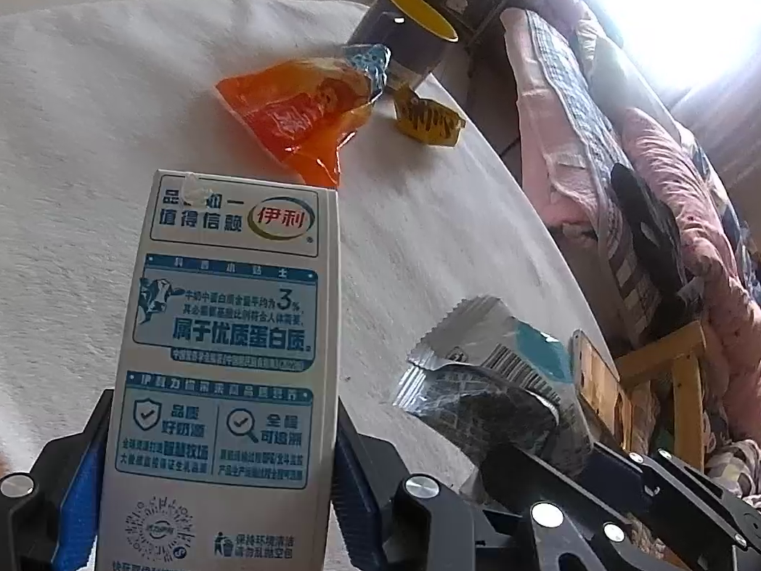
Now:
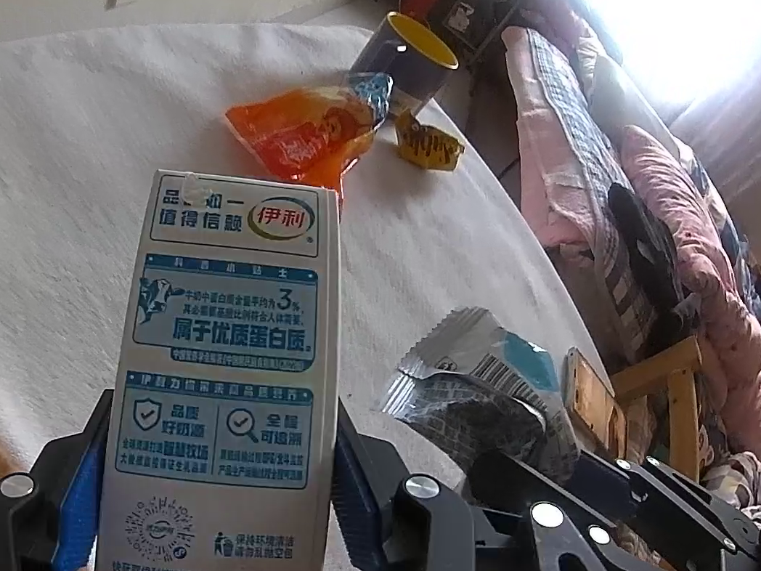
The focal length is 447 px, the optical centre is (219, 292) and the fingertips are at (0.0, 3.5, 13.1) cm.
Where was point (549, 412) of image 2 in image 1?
[562, 404]
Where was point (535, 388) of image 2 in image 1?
[548, 380]
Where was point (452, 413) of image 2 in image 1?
[463, 406]
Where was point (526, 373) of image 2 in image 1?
[539, 365]
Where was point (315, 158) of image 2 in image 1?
[309, 130]
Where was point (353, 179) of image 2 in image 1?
[351, 153]
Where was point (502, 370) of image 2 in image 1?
[515, 361]
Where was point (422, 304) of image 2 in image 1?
[423, 281]
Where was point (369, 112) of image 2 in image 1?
[366, 83]
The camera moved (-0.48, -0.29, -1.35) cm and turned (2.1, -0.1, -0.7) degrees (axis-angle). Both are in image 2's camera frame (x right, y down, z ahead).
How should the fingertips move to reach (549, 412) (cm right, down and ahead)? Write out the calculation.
Same point in image 1: (562, 404)
Lens distortion: too large to triangulate
Depth by eye ≈ 11.2 cm
Right of the camera ≈ 10.7 cm
Down from the camera ≈ 3.9 cm
From the fingertips = (right, down, depth) - fingertips = (10.7, 3.9, 11.2) - (0.0, 3.5, 13.1) = (10.7, 0.4, -1.9) cm
Between the fingers? no
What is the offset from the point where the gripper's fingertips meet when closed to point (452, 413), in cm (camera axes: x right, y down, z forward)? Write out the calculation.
Same point in image 1: (463, 406)
Lens distortion: too large to triangulate
Depth by eye ≈ 11.9 cm
Right of the camera ≈ 7.1 cm
Down from the camera ≈ 3.7 cm
From the fingertips = (right, down, depth) - fingertips = (7.1, 3.7, 11.9) - (0.0, 3.5, 13.1) = (7.1, 0.2, -1.2) cm
Between the fingers? no
